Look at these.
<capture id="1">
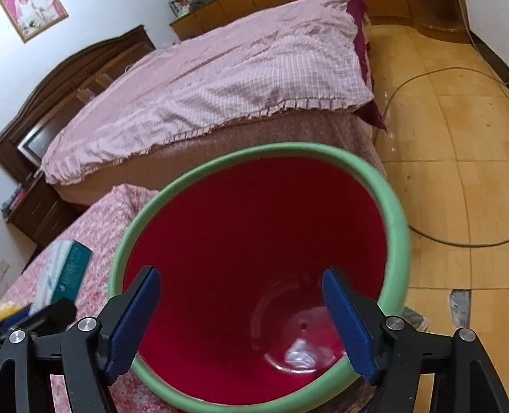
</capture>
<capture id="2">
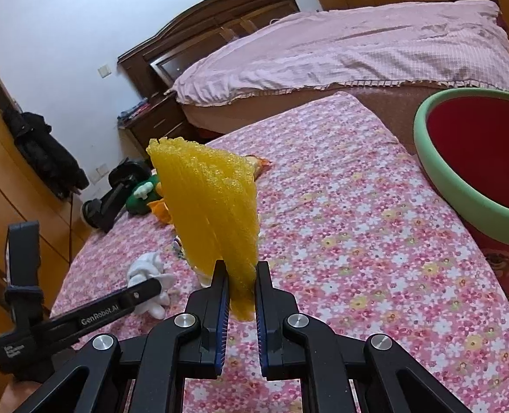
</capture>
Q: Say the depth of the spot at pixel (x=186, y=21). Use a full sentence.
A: The camera's distance to the spot at pixel (x=186, y=21) comes out to 1.85 m.
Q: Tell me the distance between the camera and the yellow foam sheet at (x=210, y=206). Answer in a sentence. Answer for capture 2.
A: From where the picture was taken, the yellow foam sheet at (x=210, y=206) is about 0.10 m away.
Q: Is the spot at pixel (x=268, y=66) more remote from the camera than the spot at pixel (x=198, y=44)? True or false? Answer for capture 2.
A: False
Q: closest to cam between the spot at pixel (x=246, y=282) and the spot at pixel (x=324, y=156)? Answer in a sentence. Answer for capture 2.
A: Looking at the spot at pixel (x=246, y=282) and the spot at pixel (x=324, y=156), what sits nearer the lens is the spot at pixel (x=246, y=282).
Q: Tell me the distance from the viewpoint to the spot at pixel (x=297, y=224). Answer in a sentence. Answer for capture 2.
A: Measured from the camera, the spot at pixel (x=297, y=224) is 0.27 m away.
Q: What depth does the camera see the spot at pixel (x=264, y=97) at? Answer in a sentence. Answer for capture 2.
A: Relative to the camera, the spot at pixel (x=264, y=97) sits at a depth of 1.08 m.
